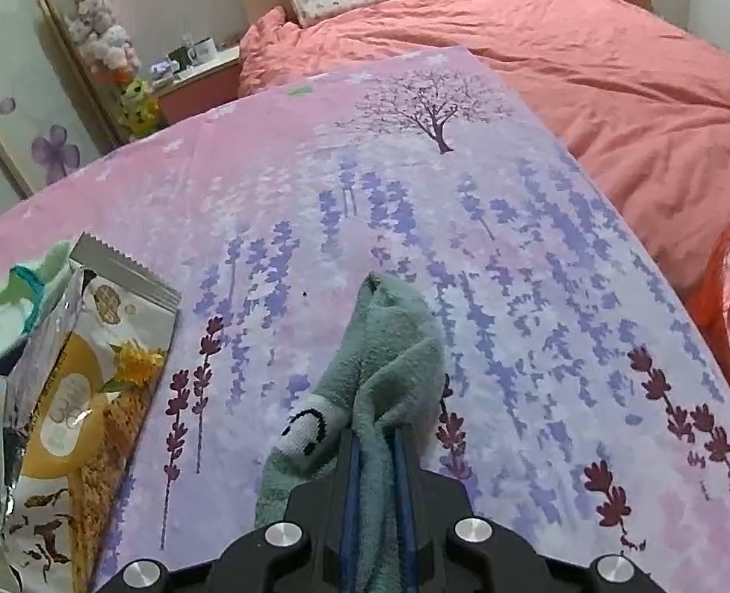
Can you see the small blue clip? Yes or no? No.
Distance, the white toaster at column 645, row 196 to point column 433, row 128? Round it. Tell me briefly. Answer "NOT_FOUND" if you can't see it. NOT_FOUND
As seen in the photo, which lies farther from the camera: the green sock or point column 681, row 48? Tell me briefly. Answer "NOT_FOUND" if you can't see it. Point column 681, row 48, I'd say.
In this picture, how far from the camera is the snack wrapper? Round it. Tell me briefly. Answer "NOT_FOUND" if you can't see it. Around 13cm.
